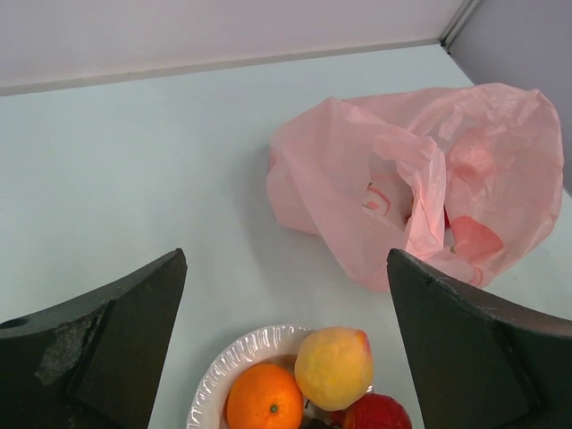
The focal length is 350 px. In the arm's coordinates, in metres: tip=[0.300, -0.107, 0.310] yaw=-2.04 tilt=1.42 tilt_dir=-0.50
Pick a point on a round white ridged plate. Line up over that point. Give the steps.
Round white ridged plate: at (223, 362)
Where the gripper would land: (232, 357)
Gap right in the picture ≈ -0.008 m
Gap up in the picture ≈ -0.005 m
Picture right, in the arm's axes = (cos(yaw), sin(yaw)) = (cos(-2.04), sin(-2.04)) = (-0.452, -0.892)
Picture up, in the arm's axes = (-sin(yaw), cos(yaw)) = (0.892, -0.452)
Move = gap right · picture right + gap up · picture up = -0.008 · (-0.452, -0.892) + (-0.005) · (0.892, -0.452) = (-0.001, 0.009) m
Goal = tip + move = (0.300, -0.107) + (-0.001, 0.009) = (0.299, -0.098) m
Length of the move = √((-0.001)² + 0.009²) = 0.009 m
Already lined up (within 0.02 m)? 0.009 < 0.02, so yes
